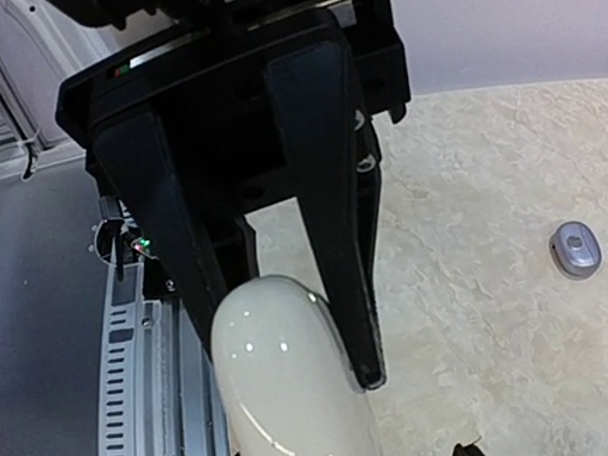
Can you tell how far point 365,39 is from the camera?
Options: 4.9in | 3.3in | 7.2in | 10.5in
4.9in
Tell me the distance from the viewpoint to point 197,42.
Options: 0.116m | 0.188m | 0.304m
0.116m
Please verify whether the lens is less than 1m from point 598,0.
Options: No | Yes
Yes
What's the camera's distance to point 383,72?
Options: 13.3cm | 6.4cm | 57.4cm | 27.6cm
13.3cm
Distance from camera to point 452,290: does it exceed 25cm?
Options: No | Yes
Yes
